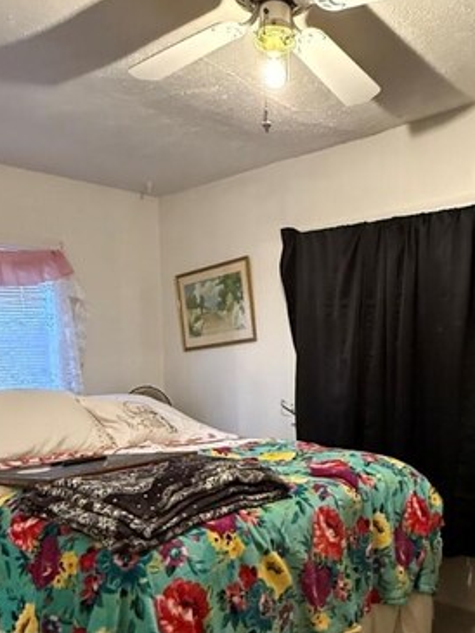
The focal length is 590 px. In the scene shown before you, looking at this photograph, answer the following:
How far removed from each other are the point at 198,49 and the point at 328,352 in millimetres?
1646

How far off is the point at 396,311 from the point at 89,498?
5.95 feet

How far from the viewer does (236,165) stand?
12.0ft

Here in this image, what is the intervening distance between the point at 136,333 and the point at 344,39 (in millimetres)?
2365

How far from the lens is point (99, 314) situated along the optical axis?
3.95 meters

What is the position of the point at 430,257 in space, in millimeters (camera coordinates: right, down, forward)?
(931, -250, 2836)

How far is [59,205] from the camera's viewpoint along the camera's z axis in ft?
12.7

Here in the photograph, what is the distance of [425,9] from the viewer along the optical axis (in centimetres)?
210

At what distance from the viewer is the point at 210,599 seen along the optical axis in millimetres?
1384

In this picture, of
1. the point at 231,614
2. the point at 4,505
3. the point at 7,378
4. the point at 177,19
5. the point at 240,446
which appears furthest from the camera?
the point at 7,378

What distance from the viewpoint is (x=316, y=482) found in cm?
190

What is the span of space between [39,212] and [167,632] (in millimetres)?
2969

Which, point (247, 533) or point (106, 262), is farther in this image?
point (106, 262)

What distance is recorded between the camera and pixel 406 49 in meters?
2.36

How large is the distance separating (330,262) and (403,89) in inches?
35.0

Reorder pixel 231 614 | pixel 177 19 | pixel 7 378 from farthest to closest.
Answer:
pixel 7 378
pixel 177 19
pixel 231 614

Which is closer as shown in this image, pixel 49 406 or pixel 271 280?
pixel 49 406

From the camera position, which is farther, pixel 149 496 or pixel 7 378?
pixel 7 378

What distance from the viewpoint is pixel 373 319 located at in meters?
3.00

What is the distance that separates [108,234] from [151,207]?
39 cm

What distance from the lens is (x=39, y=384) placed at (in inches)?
143

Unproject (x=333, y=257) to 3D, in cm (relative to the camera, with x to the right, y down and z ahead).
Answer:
(52, -27, 320)

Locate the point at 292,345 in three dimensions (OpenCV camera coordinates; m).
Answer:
(0.33, 0.21, 3.49)
